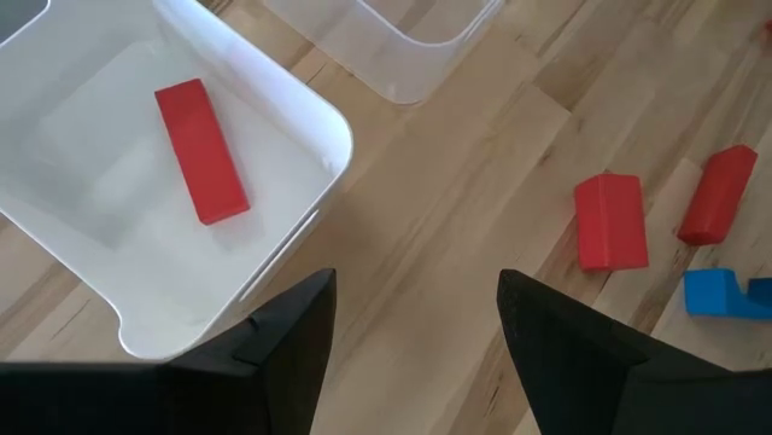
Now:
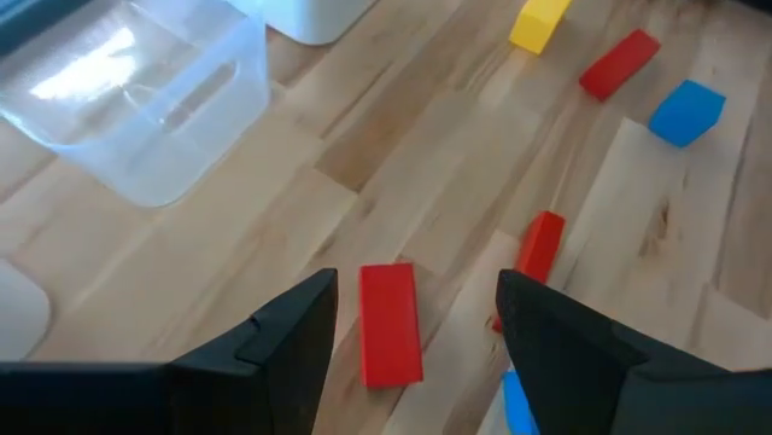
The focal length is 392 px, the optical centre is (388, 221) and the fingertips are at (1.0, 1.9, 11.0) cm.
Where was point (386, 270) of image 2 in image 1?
[618, 179]
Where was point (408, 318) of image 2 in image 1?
[639, 219]
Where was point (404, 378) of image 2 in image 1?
[626, 264]
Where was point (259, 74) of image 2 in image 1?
out of view
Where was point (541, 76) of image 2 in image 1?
[732, 16]
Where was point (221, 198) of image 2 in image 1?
[456, 103]
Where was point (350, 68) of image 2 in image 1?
out of view
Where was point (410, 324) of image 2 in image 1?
[641, 223]
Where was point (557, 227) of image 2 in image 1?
[751, 160]
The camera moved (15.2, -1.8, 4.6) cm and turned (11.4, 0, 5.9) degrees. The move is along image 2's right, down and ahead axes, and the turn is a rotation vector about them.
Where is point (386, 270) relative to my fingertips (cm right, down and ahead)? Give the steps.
Same point in image 1: (618, 179)
Lens distortion: small
Without the rotation = (618, 179) rotated by (-11.4, 0, -5.9) degrees = (615, 234)
Disparity in x = 615 - 386 = 229 px
Pixels from centre = 615 - 388 = 227 px
Depth = (focal length · move right - pixels from centre · move ahead) / disparity = (392 · 15.2 - 227 · 4.6) / 229 = (5958.4 - 1044.2) / 229 = 4914.2 / 229 = 21.5 cm
Right of the camera = (x - centre x) · depth / focal length = (386 - 388) · 21.5 / 392 = -0.1 cm
Down from the camera = (y - centre y) · depth / focal length = (270 - 221) · 21.5 / 392 = 2.7 cm
From the fingertips = (right, down, depth) - fingertips = (-0.1, 2.7, 21.5) - (1.0, 1.9, 11.0) = (-1.1, 0.8, 10.5) cm
If I closed now, would that point be between the fingertips? no
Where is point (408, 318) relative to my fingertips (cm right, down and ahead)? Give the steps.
Same point in image 1: (639, 219)
Lens distortion: small
Without the rotation = (639, 219) rotated by (-11.4, 0, -5.9) degrees = (645, 271)
Disparity in x = 645 - 408 = 237 px
Pixels from centre = 645 - 388 = 257 px
Depth = (focal length · move right - pixels from centre · move ahead) / disparity = (392 · 15.2 - 257 · 4.6) / 237 = (5958.4 - 1182.2) / 237 = 4776.2 / 237 = 20.2 cm
Right of the camera = (x - centre x) · depth / focal length = (408 - 388) · 20.2 / 392 = 1.0 cm
Down from the camera = (y - centre y) · depth / focal length = (318 - 221) · 20.2 / 392 = 5.0 cm
From the fingertips = (right, down, depth) - fingertips = (1.0, 5.0, 20.2) - (1.0, 1.9, 11.0) = (0.0, 3.1, 9.2) cm
If I closed now, would that point be between the fingertips? no
